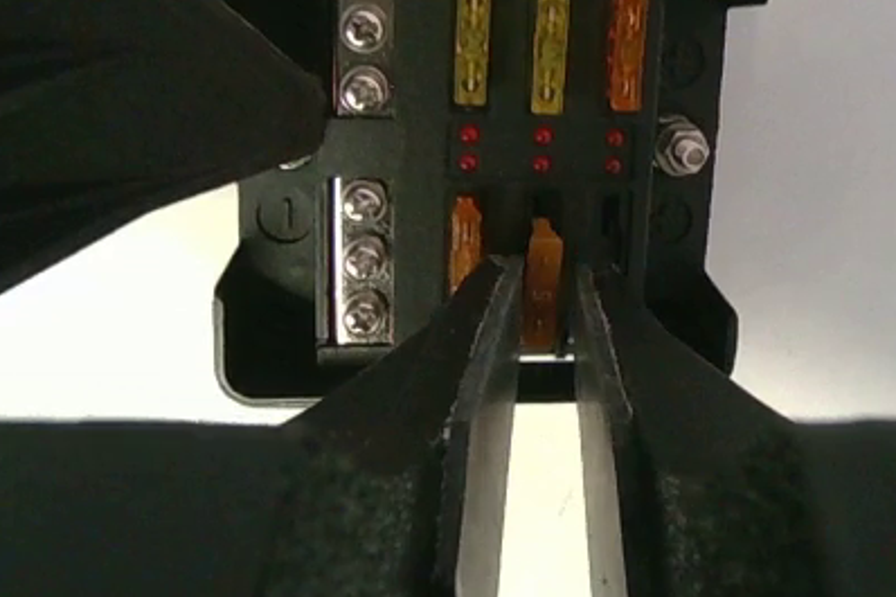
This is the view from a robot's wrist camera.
If you want to line up with the fuse located at column 629, row 5, is it a left or a right move? Tell me briefly.
Looks like right.

How far forward, along the gripper's axis, is the fuse located at column 629, row 5 from the tips of the jaws in centimetres? Tell me briefly.
That'd be 3 cm.

